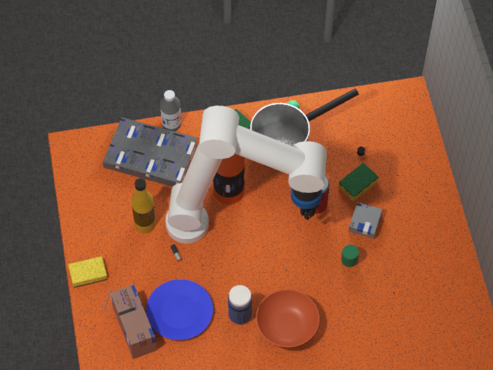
How far off is the box seen at (133,321) from whoever took this picture, in meters? -> 3.78
Depth to the spot at (147,196), please. (in meters) -> 3.88
At what distance from the camera does the bowl seen at (287,317) appear, in meters? -> 3.89
